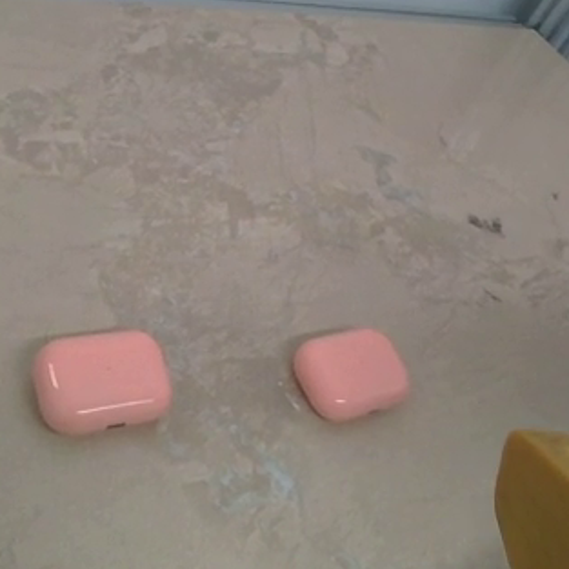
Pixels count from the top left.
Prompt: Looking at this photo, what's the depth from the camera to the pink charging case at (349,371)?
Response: It's 36.0 centimeters away.

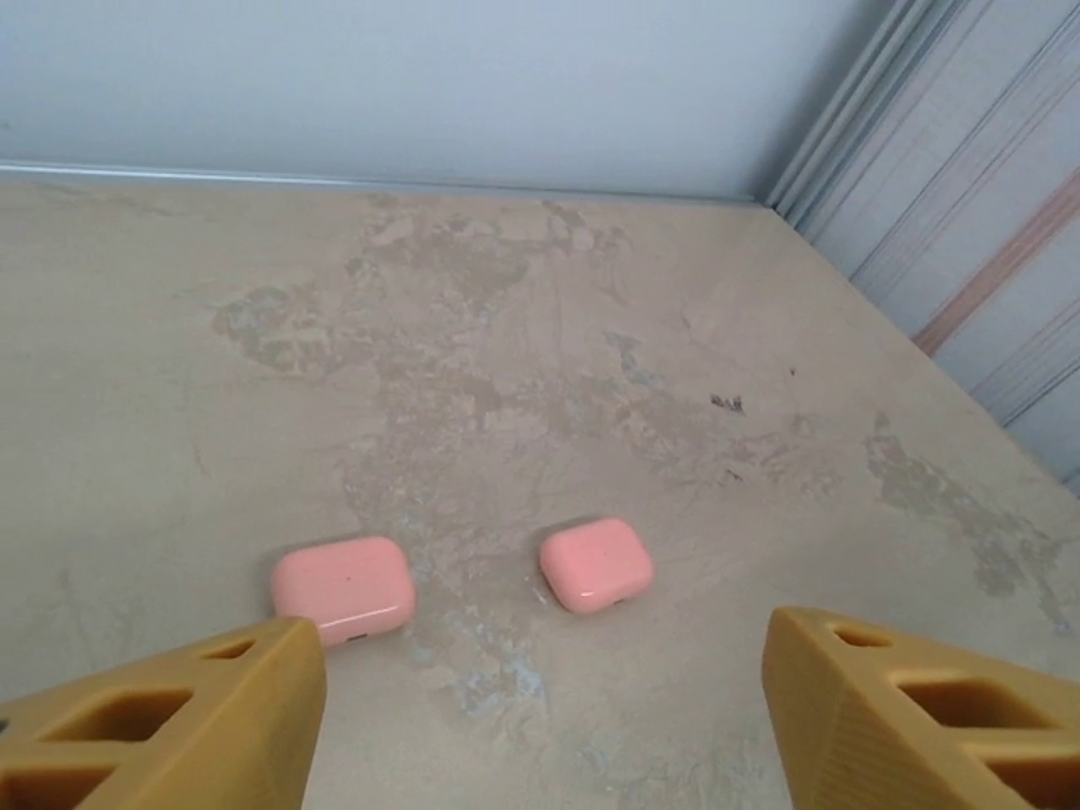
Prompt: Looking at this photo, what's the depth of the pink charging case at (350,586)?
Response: It's 28.7 centimeters away.

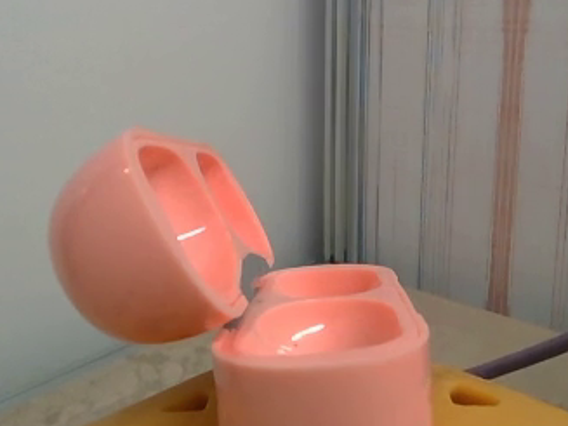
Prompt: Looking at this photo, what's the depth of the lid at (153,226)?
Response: It's 5.9 centimeters away.

